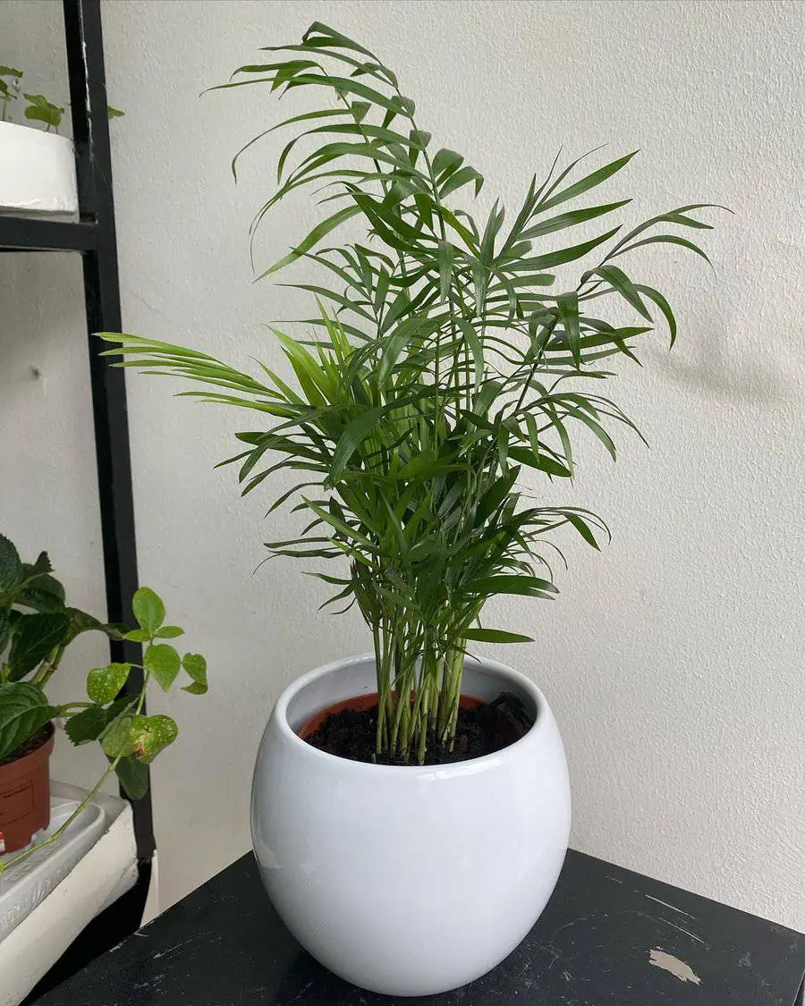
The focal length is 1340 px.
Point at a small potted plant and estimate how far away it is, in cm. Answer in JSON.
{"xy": [419, 516], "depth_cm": 66.5}
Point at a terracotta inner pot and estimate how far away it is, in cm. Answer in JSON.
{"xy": [363, 706], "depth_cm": 76.5}
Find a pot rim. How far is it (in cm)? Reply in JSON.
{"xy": [409, 767], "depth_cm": 64.6}
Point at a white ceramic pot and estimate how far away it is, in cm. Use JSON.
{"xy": [409, 841], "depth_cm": 64.2}
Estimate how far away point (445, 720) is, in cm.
72.2
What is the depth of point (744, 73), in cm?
75.6
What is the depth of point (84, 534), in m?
1.037
